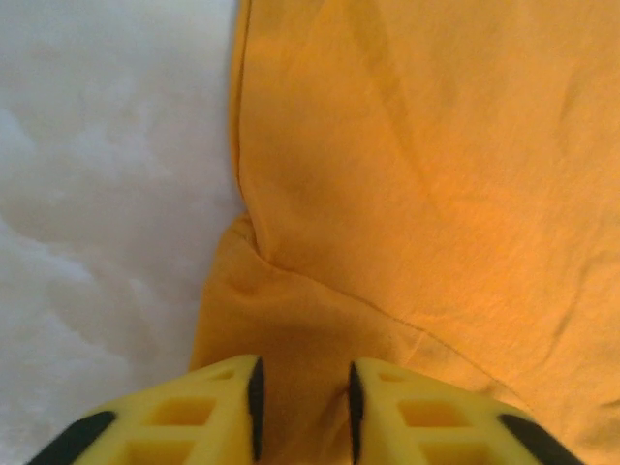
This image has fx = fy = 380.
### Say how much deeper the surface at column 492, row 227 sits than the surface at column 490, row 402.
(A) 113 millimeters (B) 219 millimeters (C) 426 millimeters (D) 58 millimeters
D

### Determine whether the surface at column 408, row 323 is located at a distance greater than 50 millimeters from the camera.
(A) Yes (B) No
A

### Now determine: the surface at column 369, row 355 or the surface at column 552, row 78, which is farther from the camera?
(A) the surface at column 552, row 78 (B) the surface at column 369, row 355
A

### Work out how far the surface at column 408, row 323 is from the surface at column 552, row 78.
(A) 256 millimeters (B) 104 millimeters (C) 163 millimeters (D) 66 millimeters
B

